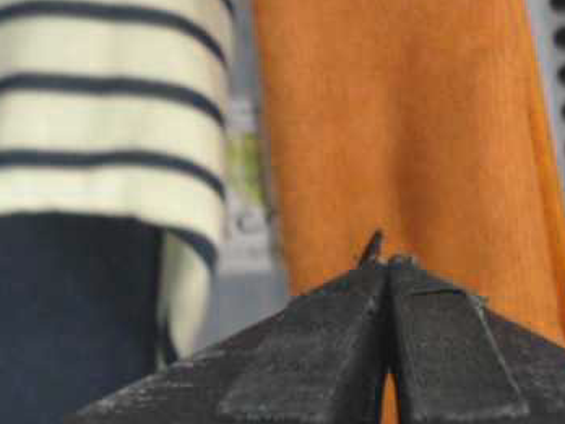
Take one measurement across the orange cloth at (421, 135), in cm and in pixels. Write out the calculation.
Physical size ≈ 7.9 cm
Endpoints: (272, 162), (547, 113)
Size in pixels = √((547 - 272)² + (162 - 113)²) = 279 px
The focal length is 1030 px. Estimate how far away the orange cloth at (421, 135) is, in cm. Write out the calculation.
Distance from the camera = focal length · physical size / size in pixels = 1030 · 7.9 / 279 = 29.2 cm
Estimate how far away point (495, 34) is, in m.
0.274
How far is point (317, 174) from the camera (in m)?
0.283
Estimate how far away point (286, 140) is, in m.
0.284
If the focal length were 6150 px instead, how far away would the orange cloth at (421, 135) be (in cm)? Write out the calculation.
Distance from the camera = focal length · physical size / size in pixels = 6150 · 7.9 / 279 = 174.1 cm
